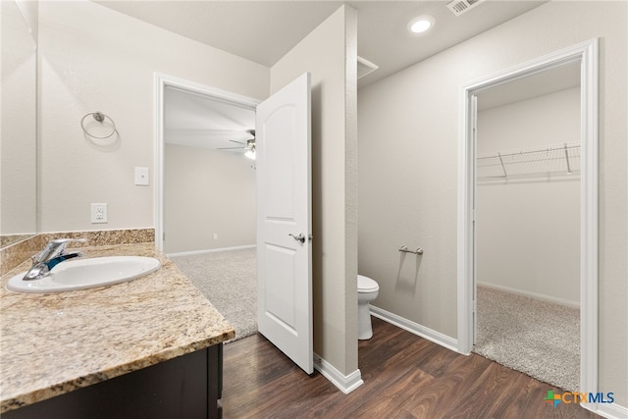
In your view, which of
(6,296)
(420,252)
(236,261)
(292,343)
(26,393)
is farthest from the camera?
(236,261)

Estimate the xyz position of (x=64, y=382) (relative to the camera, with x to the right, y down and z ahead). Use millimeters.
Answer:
(-409, 283, 417)

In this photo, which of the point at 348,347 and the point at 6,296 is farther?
the point at 348,347

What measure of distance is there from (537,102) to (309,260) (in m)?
3.48

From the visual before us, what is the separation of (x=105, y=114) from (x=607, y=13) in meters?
2.94

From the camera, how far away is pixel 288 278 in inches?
71.0

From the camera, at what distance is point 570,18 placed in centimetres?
146

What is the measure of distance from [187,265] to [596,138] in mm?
5285

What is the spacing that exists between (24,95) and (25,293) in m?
1.12

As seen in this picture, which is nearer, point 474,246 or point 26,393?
point 26,393

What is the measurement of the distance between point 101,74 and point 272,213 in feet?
4.61

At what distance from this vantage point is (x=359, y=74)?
2164 mm

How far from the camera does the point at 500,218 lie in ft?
11.0

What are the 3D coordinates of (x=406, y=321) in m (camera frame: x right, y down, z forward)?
(0.84, 1.01, 2.29)

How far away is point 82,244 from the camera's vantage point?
5.09ft

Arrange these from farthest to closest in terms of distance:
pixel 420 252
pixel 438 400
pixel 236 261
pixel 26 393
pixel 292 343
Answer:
pixel 236 261 → pixel 420 252 → pixel 292 343 → pixel 438 400 → pixel 26 393

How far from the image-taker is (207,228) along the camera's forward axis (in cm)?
591

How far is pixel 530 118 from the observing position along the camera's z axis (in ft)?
10.2

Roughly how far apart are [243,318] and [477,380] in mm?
1901

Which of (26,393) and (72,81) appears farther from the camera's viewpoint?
(72,81)

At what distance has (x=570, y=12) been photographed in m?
1.46

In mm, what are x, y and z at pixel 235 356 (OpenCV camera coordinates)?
(-583, 1086, 1875)

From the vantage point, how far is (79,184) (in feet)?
5.13
